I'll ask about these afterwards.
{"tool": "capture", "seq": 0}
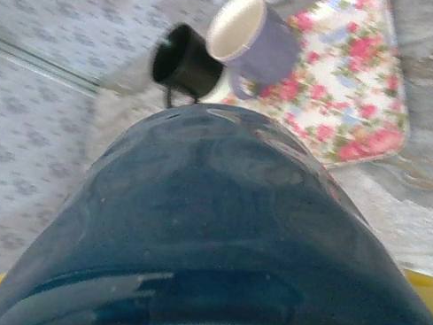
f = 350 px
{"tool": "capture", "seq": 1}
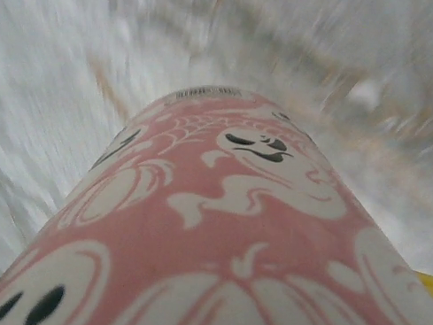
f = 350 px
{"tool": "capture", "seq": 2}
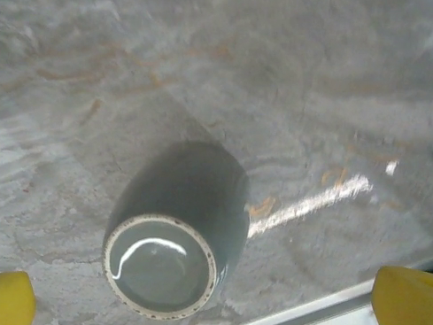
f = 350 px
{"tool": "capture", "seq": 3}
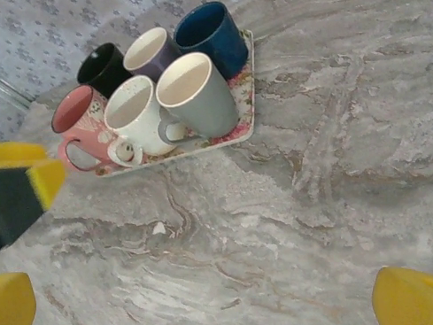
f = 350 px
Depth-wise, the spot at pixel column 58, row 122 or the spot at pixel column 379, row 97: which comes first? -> The spot at pixel column 379, row 97.
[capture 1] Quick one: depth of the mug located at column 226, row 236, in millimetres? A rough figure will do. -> 57mm.
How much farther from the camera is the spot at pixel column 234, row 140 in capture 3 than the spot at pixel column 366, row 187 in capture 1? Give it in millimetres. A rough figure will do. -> 209mm.
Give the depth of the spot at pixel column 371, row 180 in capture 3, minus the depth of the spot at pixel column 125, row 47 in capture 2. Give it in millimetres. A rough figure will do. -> 121mm.
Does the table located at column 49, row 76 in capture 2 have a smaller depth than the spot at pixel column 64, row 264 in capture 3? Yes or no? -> Yes.
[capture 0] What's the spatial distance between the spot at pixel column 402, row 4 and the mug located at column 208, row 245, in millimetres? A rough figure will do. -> 415mm.
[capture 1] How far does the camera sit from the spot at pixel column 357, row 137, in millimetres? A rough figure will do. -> 254mm.
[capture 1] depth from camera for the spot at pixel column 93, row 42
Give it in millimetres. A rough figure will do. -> 295mm.
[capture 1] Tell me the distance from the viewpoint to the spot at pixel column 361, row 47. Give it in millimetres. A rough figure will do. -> 255mm.
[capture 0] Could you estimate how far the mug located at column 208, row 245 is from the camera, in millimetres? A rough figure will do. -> 59mm.
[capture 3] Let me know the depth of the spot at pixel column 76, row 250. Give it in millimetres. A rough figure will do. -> 530mm.
